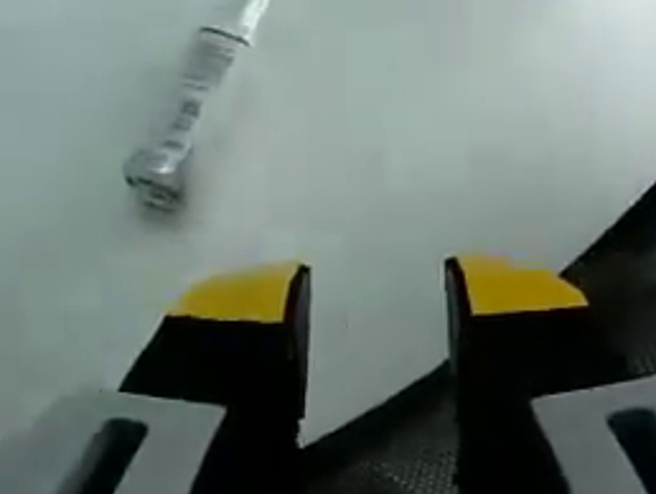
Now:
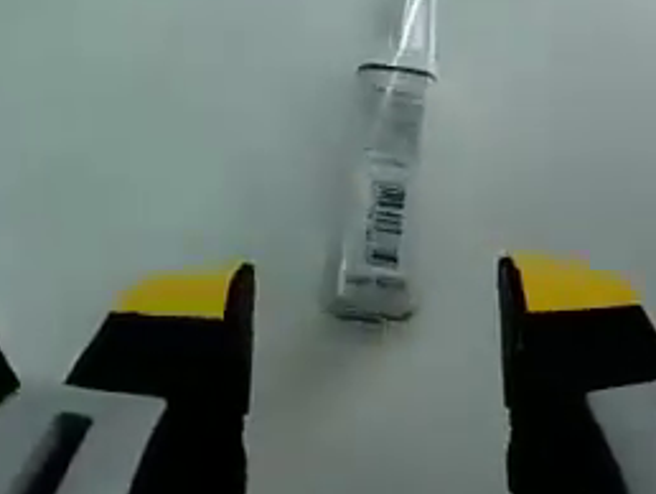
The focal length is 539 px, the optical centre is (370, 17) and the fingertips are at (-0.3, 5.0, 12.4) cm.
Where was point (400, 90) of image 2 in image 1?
[220, 47]
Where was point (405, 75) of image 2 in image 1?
[228, 38]
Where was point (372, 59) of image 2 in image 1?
[209, 25]
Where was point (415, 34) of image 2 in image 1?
[249, 17]
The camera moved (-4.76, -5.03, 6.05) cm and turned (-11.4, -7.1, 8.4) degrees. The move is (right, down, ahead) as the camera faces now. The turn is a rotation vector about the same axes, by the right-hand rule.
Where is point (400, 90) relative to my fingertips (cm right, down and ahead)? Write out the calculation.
In image 1: (220, 47)
Lens distortion: small
With the camera's turn undone = (220, 47) rotated by (11.4, 7.1, -8.4) degrees = (287, -43)
Shift in y = -43 − 90 = -133 px
Pixels from centre = -43 − 17 = -60 px
Depth = (focal length × move down − pixels from centre × move ahead) ÷ shift = (539 × (-5.03) − (-60) × 6.05) ÷ (-133) = (-2711.17 − (-363)) ÷ (-133) = -2348.17 ÷ (-133) = 17.7 cm
Right of the camera = (x − centre x) × depth ÷ focal length = (400 − 370) × 17.7 ÷ 539 = 1.0 cm
Down from the camera = (y − centre y) × depth ÷ focal length = (90 − 17) × 17.7 ÷ 539 = 2.4 cm
From the fingertips = (right, down, depth) − fingertips = (1.0, 2.4, 17.7) − (-0.3, 5.0, 12.4) = (1.3, -2.6, 5.3) cm
Is that point where the fingertips would close? no
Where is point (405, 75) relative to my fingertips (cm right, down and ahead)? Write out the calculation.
In image 1: (228, 38)
Lens distortion: small
With the camera's turn undone = (228, 38) rotated by (11.4, 7.1, -8.4) degrees = (293, -53)
Shift in y = -53 − 75 = -128 px
Pixels from centre = -53 − 17 = -70 px
Depth = (focal length × move down − pixels from centre × move ahead) ÷ shift = (539 × (-5.03) − (-70) × 6.05) ÷ (-128) = (-2711.17 − (-423.5)) ÷ (-128) = -2287.67 ÷ (-128) = 17.9 cm
Right of the camera = (x − centre x) × depth ÷ focal length = (405 − 370) × 17.9 ÷ 539 = 1.2 cm
Down from the camera = (y − centre y) × depth ÷ focal length = (75 − 17) × 17.9 ÷ 539 = 1.9 cm
From the fingertips = (right, down, depth) − fingertips = (1.2, 1.9, 17.9) − (-0.3, 5.0, 12.4) = (1.5, -3.1, 5.5) cm
Is that point where the fingertips would close? no
